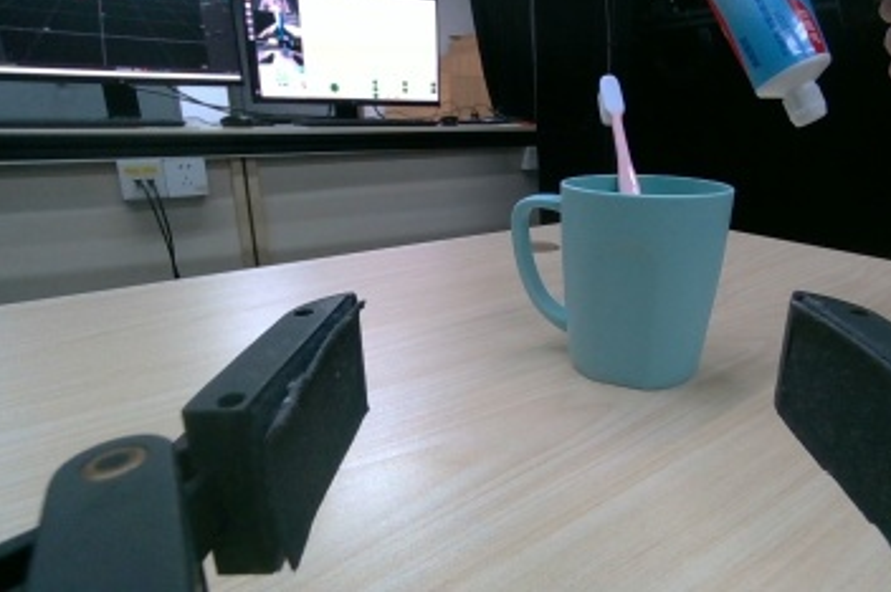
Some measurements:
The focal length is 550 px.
With scissors working down from the picture's top, which of the tube or the cup do they reach first?
=> the tube
If you covered the half of the photo that doesn't show the tube, which half would stay visible, right or left?
=> right
If the cup swapped spots with whatever lies at the centre of the frame, would the centre item head left or right?
=> right
Scanning sideways across the image, starting from which edge, right or left, would the cup turn up later?
=> left
